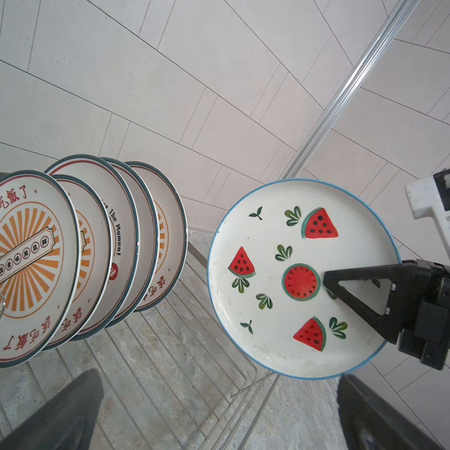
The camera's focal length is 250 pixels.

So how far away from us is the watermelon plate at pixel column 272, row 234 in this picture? about 11.7 in
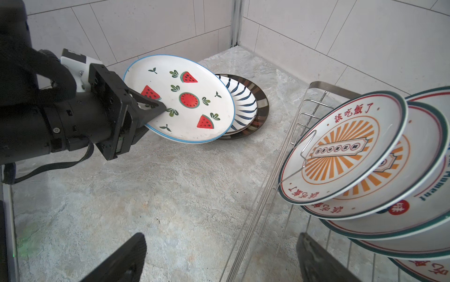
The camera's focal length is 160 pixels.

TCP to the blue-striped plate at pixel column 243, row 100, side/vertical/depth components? right: 2.9 in; up: 0.6 in; forward: 14.2 in
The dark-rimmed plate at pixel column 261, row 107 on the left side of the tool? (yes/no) no
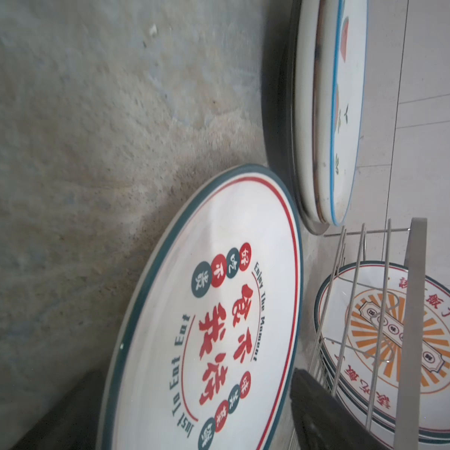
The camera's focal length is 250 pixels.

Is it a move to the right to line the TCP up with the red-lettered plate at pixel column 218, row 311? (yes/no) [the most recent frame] yes
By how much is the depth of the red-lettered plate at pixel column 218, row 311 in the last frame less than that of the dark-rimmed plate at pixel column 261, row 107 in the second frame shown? 9.4 in
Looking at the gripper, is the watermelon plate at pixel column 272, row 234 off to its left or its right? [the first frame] right
